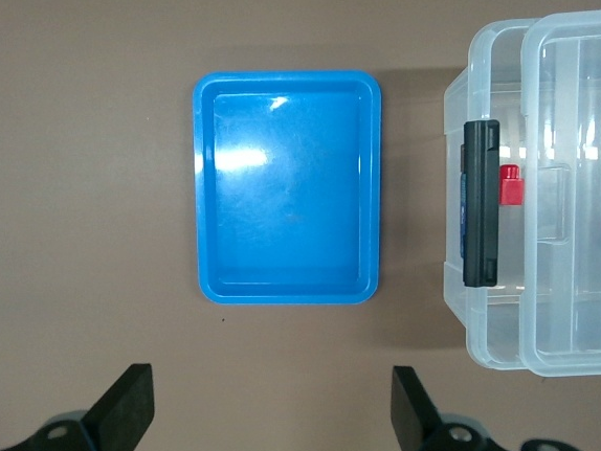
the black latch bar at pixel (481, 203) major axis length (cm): 18
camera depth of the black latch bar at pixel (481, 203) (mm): 425
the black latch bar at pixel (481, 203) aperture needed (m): 0.04
